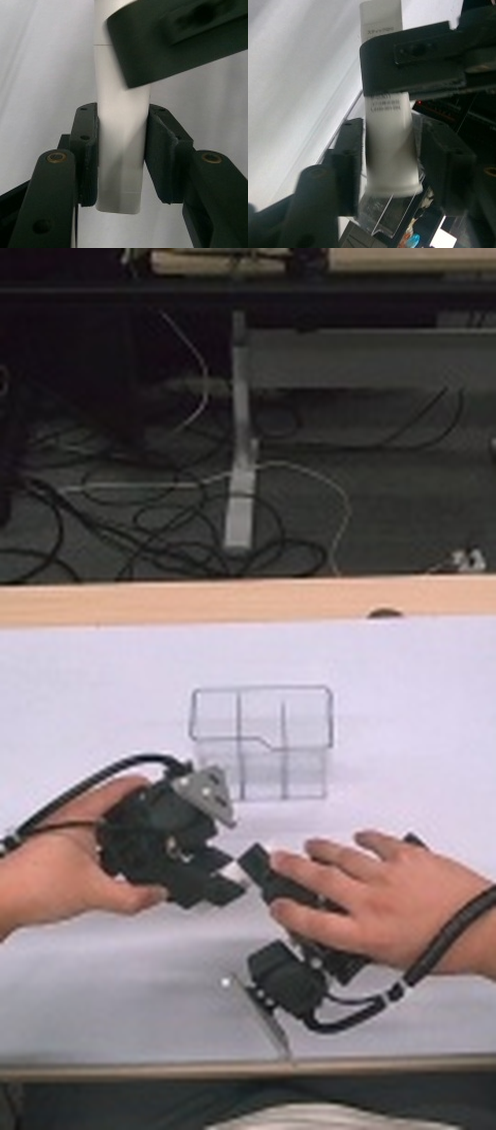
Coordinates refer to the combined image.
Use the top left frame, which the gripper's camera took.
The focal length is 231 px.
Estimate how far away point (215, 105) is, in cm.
18.4
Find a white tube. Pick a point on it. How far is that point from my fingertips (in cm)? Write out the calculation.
Where the fingertips would meet: at (125, 125), depth ≈ 11.2 cm
White tube: at (121, 125), depth ≈ 9.6 cm
Forward = object depth − fingertip depth = 9.6 − 11.2 = -1.6 cm
Right of the fingertips ≈ -0.3 cm
Down from the fingertips ≈ 0.0 cm
Total distance = √(forward² + right² + down²) = √((-1.6)² + (-0.3)² + 0.0²) = 1.6 cm
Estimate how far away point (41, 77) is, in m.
0.177
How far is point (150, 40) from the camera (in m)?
0.066
